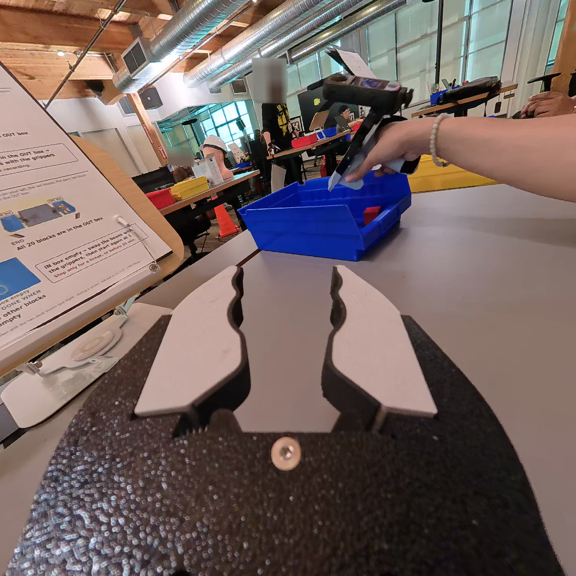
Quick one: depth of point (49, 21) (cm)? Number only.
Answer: 364.7
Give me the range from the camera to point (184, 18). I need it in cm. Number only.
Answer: 343.5
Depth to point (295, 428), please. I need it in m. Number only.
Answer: 0.204
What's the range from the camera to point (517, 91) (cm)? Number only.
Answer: 399.7
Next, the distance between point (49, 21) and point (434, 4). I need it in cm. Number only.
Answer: 694.0
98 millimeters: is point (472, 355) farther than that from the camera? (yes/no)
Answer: Yes.
